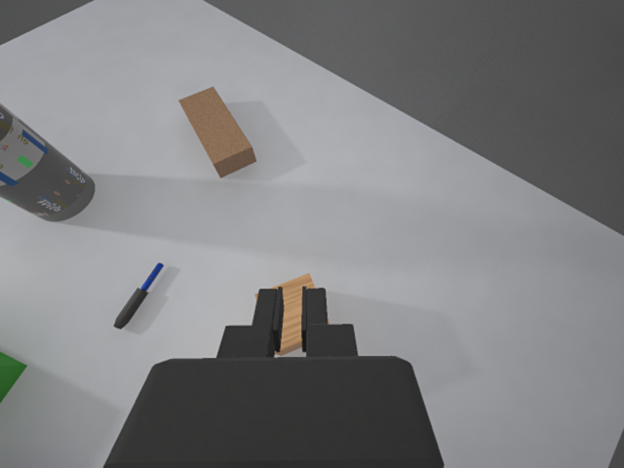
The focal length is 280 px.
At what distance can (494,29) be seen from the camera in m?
1.65

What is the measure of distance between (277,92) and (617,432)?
0.49m

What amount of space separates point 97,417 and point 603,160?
182.3cm

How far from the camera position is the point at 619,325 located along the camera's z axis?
0.26 meters

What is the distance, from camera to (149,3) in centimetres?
51.2

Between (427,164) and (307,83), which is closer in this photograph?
(427,164)

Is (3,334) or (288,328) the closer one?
(288,328)

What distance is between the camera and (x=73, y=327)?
27.2 cm

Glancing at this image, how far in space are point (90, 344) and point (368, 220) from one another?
0.971 ft

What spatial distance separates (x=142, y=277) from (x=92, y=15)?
1.725 feet

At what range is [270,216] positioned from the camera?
1.037ft

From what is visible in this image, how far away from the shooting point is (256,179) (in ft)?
1.11

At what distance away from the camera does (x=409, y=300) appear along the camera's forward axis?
27.2 centimetres

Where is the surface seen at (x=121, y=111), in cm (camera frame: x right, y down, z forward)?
(-26.5, -17.0, 39.5)

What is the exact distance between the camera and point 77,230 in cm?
31.6

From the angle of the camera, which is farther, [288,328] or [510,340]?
[510,340]

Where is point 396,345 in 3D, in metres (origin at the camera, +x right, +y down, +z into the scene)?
(0.076, 0.101, 0.256)
